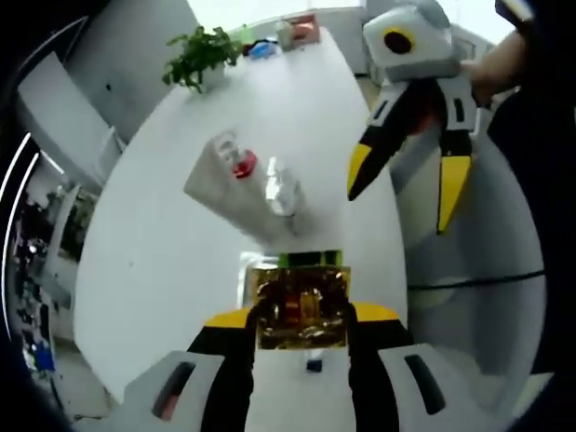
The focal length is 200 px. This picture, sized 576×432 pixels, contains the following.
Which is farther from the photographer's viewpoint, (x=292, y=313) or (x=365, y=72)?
(x=365, y=72)

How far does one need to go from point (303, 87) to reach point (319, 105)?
5.61 inches

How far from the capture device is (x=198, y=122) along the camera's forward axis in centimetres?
59.8

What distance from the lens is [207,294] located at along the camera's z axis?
0.997 feet

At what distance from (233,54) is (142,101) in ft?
8.146

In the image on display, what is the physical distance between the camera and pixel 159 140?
2.128ft

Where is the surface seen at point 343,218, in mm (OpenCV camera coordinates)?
(88, 4, 304)

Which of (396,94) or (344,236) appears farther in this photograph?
(344,236)

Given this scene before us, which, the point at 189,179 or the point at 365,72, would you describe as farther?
the point at 365,72

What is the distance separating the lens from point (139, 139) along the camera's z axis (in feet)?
2.533

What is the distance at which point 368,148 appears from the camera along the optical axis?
154 mm

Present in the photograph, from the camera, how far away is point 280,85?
576mm

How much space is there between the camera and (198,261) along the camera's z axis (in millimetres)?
339

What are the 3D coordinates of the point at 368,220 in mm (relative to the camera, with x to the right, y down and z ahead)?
(126, 7, 292)

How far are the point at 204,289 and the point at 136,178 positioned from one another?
561 mm

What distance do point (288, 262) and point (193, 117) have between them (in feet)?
2.227

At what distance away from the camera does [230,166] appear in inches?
8.32

